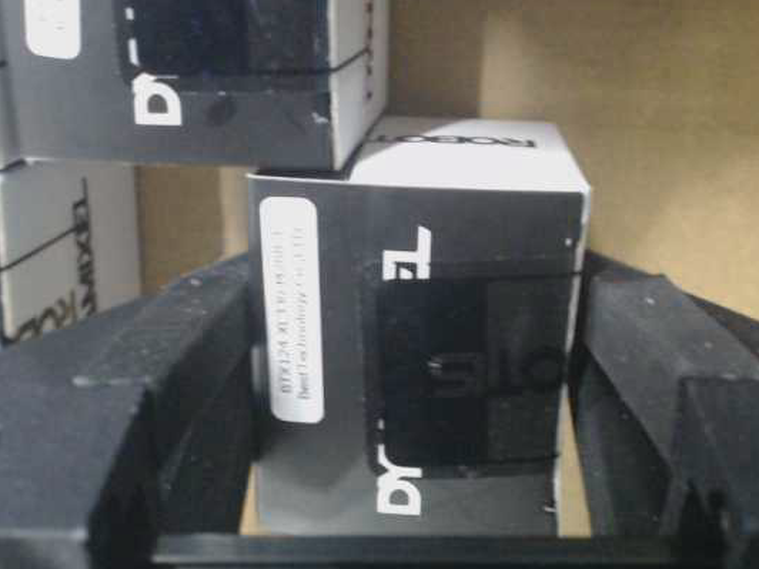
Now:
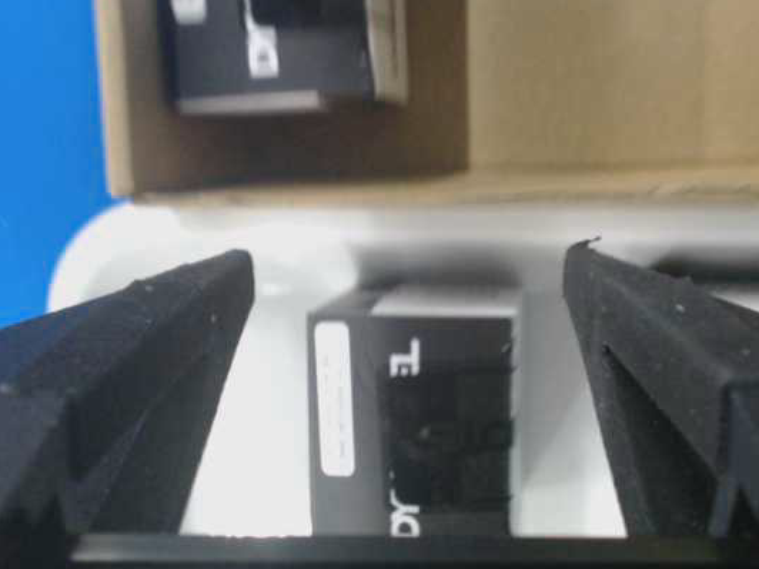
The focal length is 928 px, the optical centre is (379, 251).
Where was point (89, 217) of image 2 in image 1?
out of view
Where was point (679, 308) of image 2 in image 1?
on the gripper
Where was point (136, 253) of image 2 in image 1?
out of view
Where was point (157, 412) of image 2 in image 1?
on the gripper
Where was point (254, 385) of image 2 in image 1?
out of view
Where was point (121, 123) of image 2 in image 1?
out of view
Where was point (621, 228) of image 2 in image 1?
out of view
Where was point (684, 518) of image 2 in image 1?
on the gripper
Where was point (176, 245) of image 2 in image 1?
out of view
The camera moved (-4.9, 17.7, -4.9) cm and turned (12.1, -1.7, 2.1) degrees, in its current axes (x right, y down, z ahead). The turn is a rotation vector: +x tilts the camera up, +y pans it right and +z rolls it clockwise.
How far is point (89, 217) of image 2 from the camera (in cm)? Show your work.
Same point in image 1: out of view, so can't triangulate
Depth by eye ~ 28.0 cm
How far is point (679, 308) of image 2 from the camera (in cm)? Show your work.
Same point in image 1: it moves with the camera, so can't triangulate
Depth by eye ~ 11.5 cm
